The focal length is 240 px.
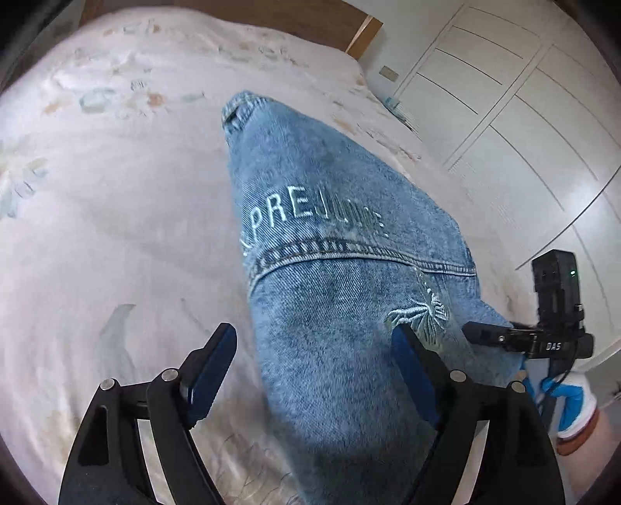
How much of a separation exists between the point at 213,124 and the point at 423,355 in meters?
0.307

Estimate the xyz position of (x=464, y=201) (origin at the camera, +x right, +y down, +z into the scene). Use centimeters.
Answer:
(40.0, -15.9, 52.6)

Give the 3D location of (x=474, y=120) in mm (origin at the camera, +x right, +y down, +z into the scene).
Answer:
(979, -853, 1003)

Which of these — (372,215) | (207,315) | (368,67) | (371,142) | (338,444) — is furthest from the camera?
(368,67)

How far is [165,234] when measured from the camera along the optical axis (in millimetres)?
142

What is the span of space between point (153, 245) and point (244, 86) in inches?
15.72

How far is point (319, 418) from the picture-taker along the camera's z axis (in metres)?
0.085

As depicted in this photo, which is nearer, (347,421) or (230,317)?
(347,421)

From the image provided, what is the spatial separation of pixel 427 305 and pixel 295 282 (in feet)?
0.297

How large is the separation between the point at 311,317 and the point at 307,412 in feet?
0.141

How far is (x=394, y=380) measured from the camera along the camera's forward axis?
0.100m

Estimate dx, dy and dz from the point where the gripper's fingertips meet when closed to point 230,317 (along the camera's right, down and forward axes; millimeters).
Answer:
(-50, -1, 6)

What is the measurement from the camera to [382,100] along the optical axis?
1.503m

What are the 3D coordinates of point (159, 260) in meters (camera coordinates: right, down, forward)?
(-0.100, -0.001, 0.132)

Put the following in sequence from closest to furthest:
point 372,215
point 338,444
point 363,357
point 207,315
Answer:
point 338,444, point 363,357, point 207,315, point 372,215

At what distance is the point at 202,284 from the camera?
5.44 inches

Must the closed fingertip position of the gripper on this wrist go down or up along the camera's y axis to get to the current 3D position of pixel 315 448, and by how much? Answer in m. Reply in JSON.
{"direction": "down", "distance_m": 0.046}

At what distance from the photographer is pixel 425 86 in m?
1.253

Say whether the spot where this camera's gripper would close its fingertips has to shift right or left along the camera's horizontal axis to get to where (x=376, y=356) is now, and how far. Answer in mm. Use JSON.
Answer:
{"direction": "right", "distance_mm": 30}

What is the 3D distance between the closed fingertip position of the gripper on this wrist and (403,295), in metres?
0.056

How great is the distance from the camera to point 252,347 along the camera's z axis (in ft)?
0.429

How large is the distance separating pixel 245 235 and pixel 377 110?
82.8cm

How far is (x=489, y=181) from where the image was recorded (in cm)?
101.7

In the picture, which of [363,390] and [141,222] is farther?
[141,222]

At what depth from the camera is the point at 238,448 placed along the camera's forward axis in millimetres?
90

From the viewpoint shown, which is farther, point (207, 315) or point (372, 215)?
point (372, 215)

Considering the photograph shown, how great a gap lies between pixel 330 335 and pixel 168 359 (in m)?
0.090
